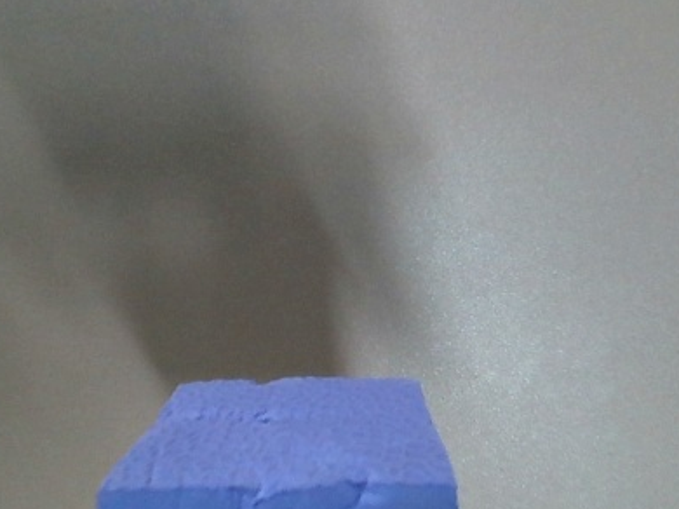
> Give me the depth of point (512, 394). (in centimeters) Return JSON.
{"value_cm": 24.1}
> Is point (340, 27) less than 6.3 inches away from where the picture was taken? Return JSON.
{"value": false}
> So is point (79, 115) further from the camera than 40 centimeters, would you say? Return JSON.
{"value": false}
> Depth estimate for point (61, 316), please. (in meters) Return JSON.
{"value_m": 0.241}
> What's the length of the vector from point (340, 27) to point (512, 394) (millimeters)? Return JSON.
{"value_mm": 142}
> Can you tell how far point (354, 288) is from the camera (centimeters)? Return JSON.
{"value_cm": 23.8}
